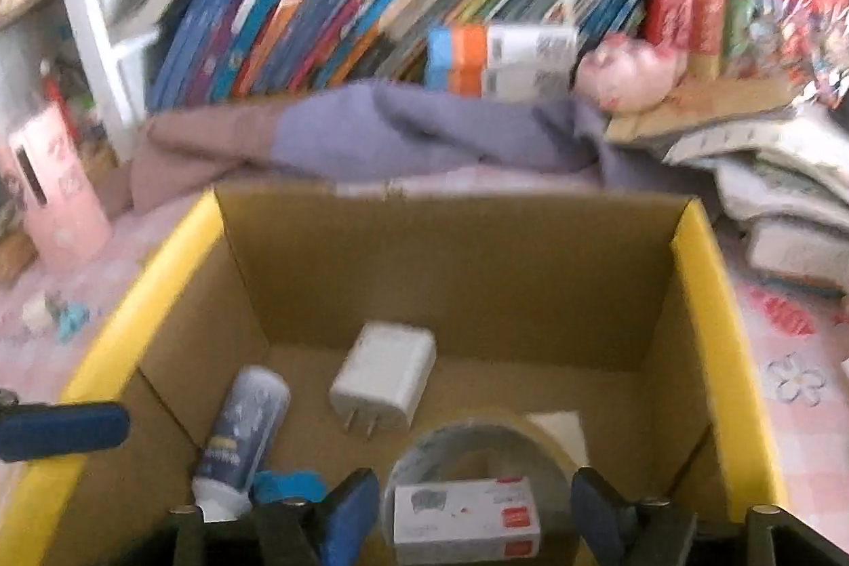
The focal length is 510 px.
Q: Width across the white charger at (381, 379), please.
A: about 4.6 cm
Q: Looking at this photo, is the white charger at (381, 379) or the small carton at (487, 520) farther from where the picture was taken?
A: the white charger
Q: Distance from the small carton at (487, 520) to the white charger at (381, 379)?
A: about 12.3 cm
